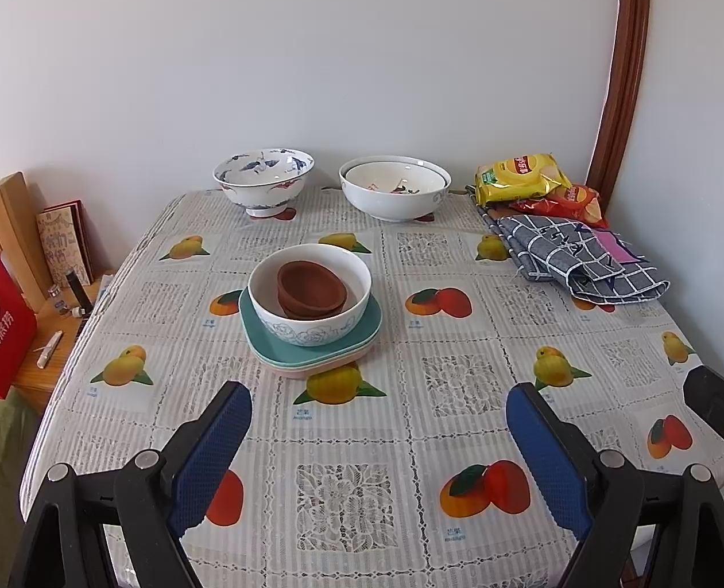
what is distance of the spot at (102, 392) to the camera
11.9 inches
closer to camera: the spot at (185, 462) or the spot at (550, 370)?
The spot at (185, 462)
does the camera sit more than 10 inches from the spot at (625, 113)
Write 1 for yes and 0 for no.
1
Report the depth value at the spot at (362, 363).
14.4 inches
